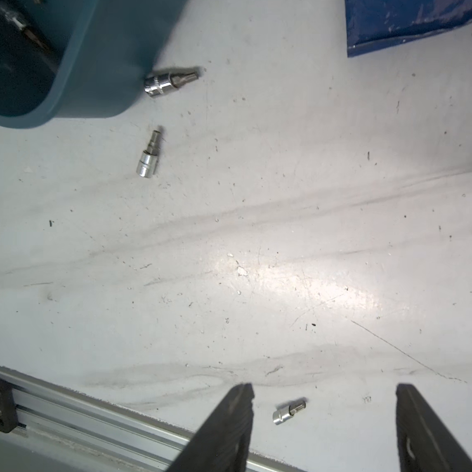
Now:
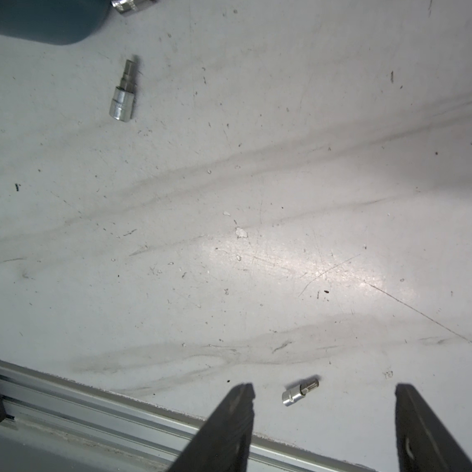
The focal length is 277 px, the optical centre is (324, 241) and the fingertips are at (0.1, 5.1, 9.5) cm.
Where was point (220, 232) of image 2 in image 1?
[223, 269]
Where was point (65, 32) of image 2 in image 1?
[106, 111]
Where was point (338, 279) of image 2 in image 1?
[324, 315]
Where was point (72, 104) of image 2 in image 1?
[105, 160]
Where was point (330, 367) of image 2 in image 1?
[316, 391]
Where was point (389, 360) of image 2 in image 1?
[368, 387]
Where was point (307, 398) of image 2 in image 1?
[295, 418]
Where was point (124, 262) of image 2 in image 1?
[139, 291]
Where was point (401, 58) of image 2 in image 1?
[376, 142]
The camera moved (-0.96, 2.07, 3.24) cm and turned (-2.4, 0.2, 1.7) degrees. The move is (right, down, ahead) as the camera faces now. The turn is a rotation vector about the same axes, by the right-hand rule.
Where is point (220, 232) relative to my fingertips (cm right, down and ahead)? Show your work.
Match in image 1: (223, 269)
Lens distortion: small, but non-square pixels can throw off triangulation
Estimated depth ≈ 19.4 cm
Right of the camera = (x − centre x) × depth / focal length = (220 − 324) × 19.4 / 277 = -7.3 cm
Down from the camera = (y − centre y) × depth / focal length = (232 − 241) × 19.4 / 277 = -0.6 cm
Offset = (right, down, depth) − fingertips = (-7.3, -0.6, 19.4) − (0.1, 5.1, 9.5) = (-7.4, -5.7, 9.9) cm
Between the fingers? no
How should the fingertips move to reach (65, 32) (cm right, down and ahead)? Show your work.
Match in image 1: (106, 111)
Lens distortion: small
Without the rotation = (106, 111) rotated by (2.4, -0.2, -1.7) degrees = (96, 103)
Shift in y = 103 − 32 = 71 px
Pixels from centre = 103 − 241 = -138 px
Depth = (focal length × move down − pixels from centre × move ahead) / shift = (277 × 2.07 − (-138) × 3.24) / 71 = (573.39 − (-447.12)) / 71 = 1020.51 / 71 = 14.4 cm
Right of the camera ≈ -13.5 cm
Down from the camera ≈ -10.2 cm
Offset = (right, down, depth) − fingertips = (-13.5, -10.2, 14.4) − (0.1, 5.1, 9.5) = (-13.6, -15.3, 4.9) cm
Between the fingers? no
